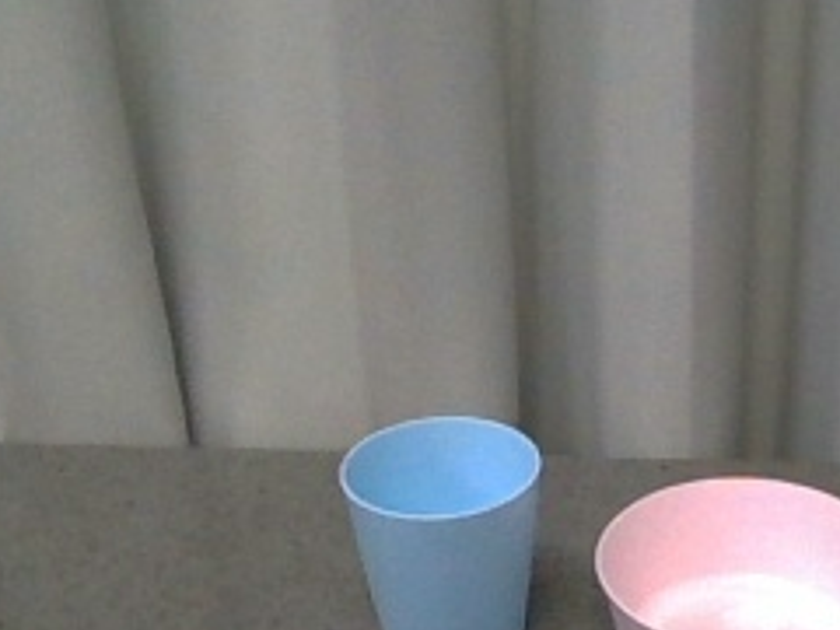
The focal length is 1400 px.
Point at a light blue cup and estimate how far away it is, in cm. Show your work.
Position in the image: (432, 586)
Endpoints: (358, 546), (533, 546)
Apparent span = 533 − 358 = 175 px
Actual span ≈ 6.7 cm
Depth = focal length × actual span ÷ apparent span = 1400 × 6.7 ÷ 175 = 53.6 cm
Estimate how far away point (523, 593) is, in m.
0.560
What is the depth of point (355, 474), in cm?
55.4
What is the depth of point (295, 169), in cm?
65.1
